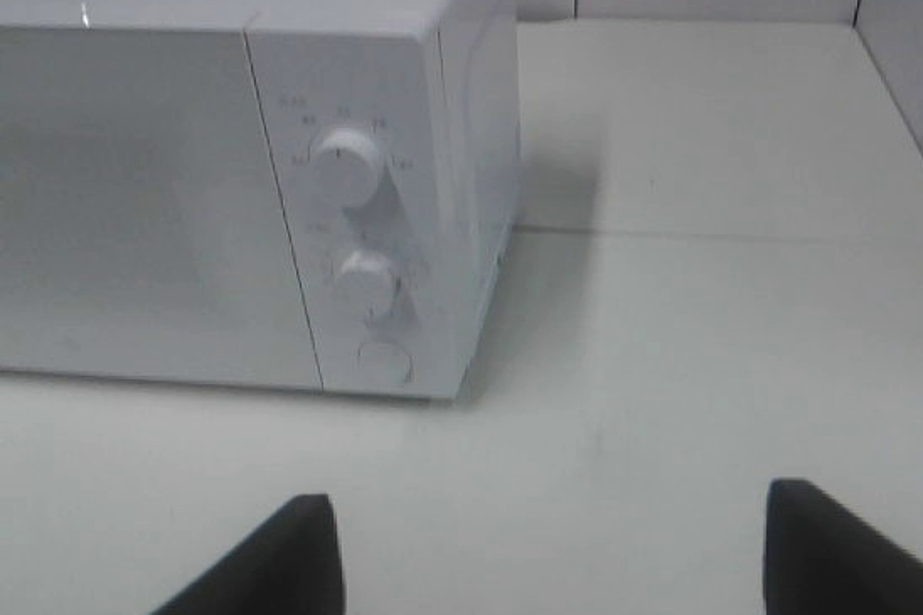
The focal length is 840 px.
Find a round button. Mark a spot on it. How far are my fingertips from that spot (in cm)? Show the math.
Where the fingertips would meet: at (541, 543), depth ~ 12.0 cm
Round button: at (346, 157), depth ~ 44.0 cm
Ahead = object depth - fingertip depth = 44.0 - 12.0 = 32.0 cm
Right of the fingertips ~ -10.1 cm
Down from the fingertips ~ -11.8 cm
Total distance = sqrt(ahead**2 + right**2 + down**2) = sqrt(32.0**2 + (-10.1)**2 + (-11.8)**2) = 35.6 cm
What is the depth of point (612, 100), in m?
0.981
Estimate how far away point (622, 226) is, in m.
0.758
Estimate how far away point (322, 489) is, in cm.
50.6
